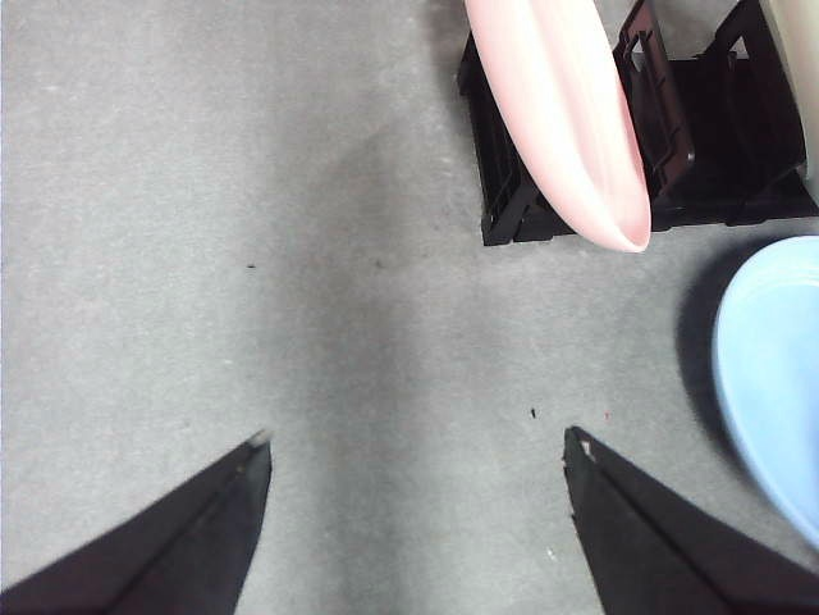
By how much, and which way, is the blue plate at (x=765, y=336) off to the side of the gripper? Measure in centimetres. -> right 20.7 centimeters
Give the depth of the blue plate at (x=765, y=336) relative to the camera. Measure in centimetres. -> approx. 35.0 centimeters
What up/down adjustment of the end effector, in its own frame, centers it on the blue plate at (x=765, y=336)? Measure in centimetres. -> down 6.7 centimeters
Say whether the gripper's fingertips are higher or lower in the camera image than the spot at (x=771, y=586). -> higher
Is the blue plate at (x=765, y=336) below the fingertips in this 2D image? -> no
